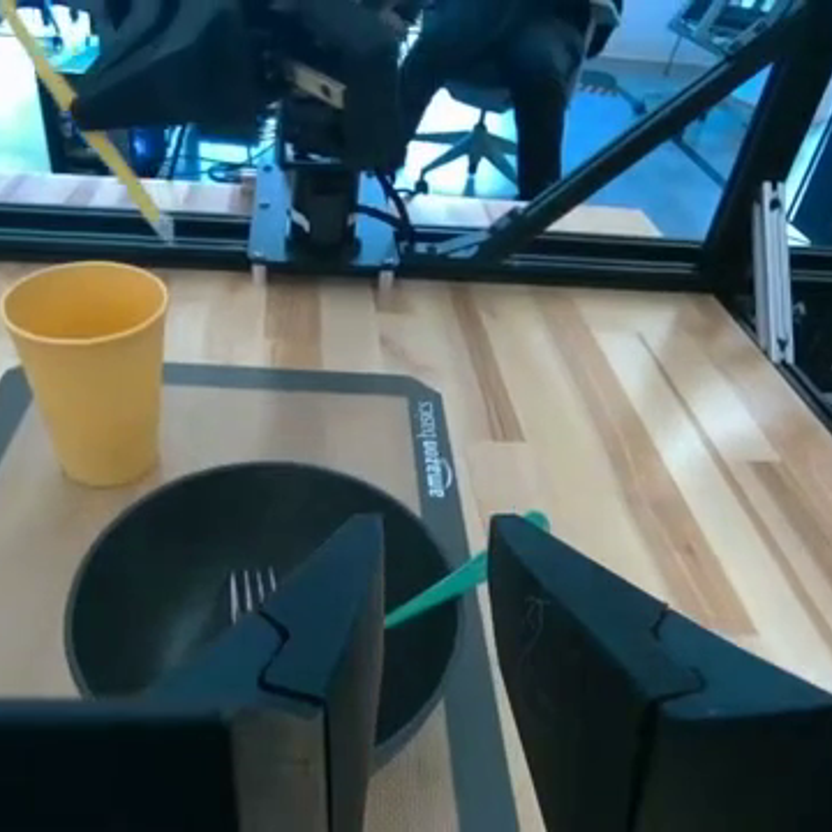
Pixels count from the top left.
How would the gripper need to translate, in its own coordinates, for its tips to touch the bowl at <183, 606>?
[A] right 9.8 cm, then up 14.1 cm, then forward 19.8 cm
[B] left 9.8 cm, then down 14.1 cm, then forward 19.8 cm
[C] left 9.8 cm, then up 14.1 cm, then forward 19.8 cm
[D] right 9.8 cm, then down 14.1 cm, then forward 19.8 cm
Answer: B
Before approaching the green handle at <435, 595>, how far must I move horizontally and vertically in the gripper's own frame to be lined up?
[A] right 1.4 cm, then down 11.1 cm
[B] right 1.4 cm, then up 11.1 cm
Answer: A
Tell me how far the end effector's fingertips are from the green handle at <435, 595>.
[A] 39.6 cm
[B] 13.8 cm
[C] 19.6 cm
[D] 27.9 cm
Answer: C
